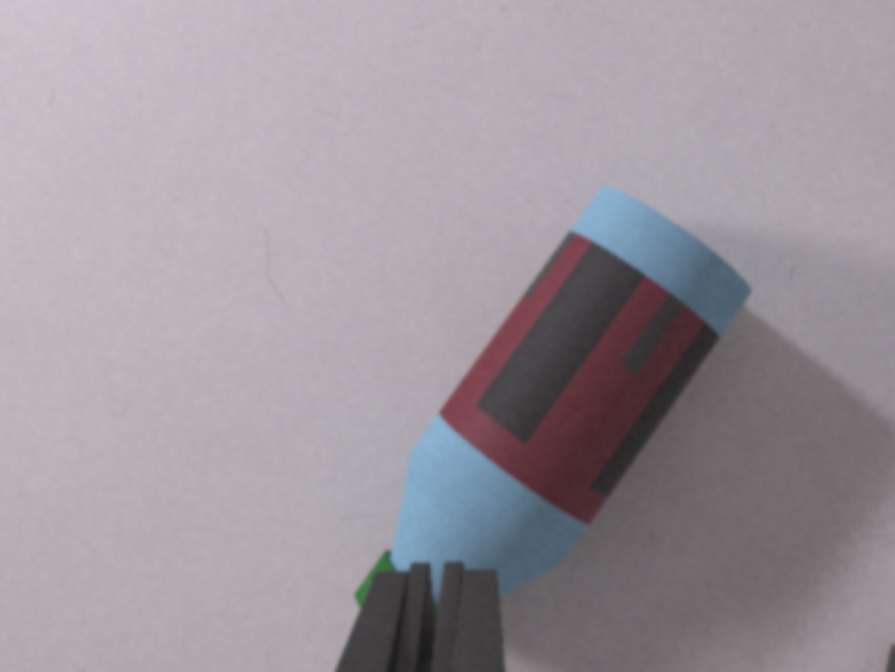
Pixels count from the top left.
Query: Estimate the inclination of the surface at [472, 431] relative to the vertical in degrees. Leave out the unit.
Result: 61
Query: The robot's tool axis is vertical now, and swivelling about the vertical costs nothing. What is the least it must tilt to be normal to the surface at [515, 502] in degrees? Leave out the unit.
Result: 17
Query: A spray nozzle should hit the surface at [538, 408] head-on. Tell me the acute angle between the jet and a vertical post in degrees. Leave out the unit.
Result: 3
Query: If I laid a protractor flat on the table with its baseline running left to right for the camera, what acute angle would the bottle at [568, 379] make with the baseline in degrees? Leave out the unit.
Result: 53
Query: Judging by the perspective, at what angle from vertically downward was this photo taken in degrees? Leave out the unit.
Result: 11
